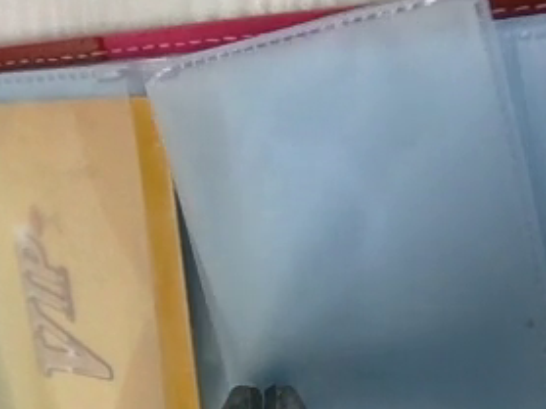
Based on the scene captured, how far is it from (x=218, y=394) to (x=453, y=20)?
7.6 cm

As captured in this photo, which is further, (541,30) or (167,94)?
(167,94)

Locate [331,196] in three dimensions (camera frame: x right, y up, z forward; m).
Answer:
(0.009, 0.001, 0.131)

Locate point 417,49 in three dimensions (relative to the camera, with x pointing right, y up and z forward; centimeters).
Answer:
(2.0, 2.1, 12.2)

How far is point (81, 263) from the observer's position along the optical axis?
0.15 meters

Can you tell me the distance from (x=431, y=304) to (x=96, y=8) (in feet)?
0.25

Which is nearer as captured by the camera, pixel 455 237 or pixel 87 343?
pixel 455 237

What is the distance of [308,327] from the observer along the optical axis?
0.452 ft

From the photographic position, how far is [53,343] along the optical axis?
15.6 cm

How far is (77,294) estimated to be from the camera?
0.497 ft

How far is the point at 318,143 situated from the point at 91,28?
1.91 inches

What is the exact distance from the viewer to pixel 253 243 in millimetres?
138

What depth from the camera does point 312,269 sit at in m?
0.14

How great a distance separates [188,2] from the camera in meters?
0.14

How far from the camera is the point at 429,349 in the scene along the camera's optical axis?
131mm

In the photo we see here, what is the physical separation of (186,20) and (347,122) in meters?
0.04

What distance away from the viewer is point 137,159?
141mm

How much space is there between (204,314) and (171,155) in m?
0.03

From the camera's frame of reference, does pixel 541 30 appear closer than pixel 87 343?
Yes

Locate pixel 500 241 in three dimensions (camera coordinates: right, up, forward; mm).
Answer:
(33, -6, 123)
